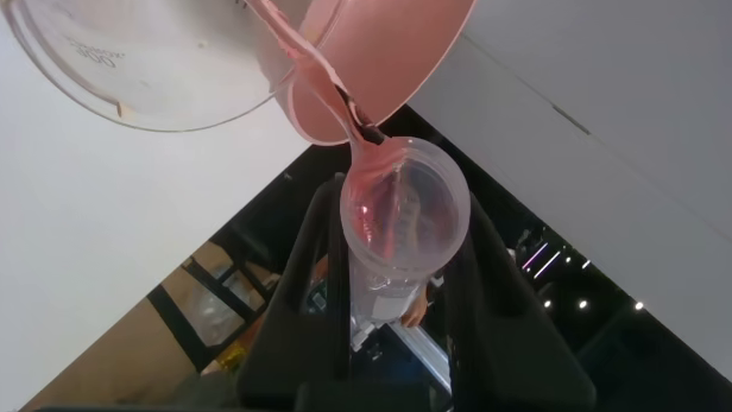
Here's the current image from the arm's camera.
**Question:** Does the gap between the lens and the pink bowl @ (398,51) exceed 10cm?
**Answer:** Yes

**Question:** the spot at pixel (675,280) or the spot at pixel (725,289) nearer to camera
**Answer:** The spot at pixel (725,289)

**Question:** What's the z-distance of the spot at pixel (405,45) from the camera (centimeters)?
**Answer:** Roughly 27.3cm

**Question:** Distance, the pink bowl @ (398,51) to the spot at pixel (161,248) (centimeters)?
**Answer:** Roughly 25.2cm

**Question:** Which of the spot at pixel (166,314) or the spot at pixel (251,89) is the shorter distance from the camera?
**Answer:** The spot at pixel (251,89)

